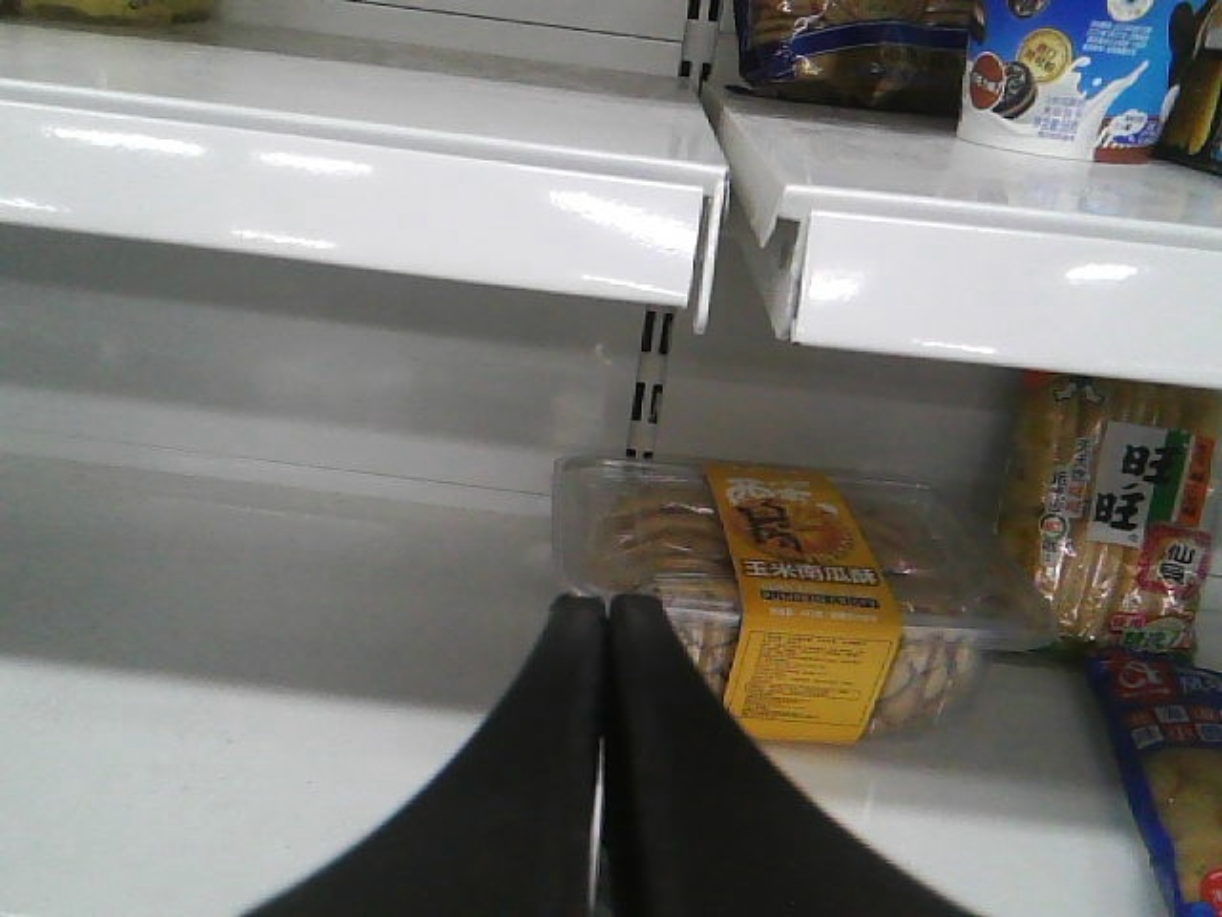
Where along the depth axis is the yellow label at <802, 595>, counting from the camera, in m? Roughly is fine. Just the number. 0.43
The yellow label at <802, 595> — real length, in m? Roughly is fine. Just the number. 0.15
